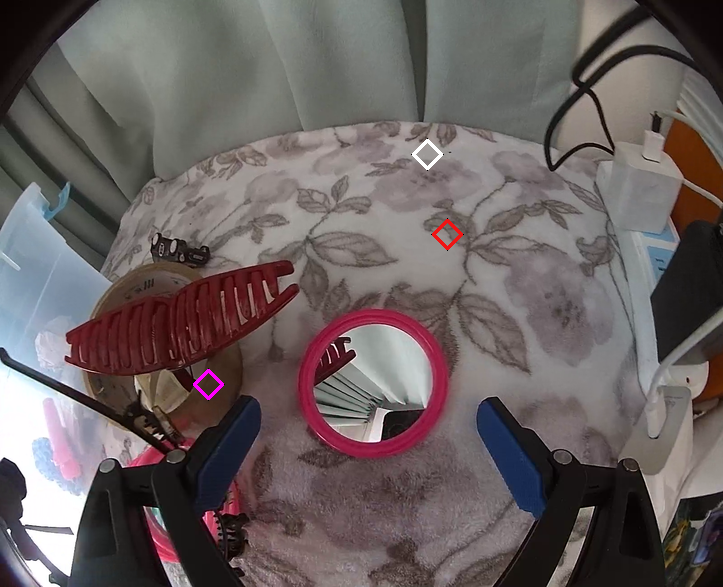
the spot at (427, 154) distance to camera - 19.2 centimeters
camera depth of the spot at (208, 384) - 10.2 centimeters
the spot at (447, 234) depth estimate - 15.6 centimeters
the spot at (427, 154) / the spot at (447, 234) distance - 8.9 centimeters
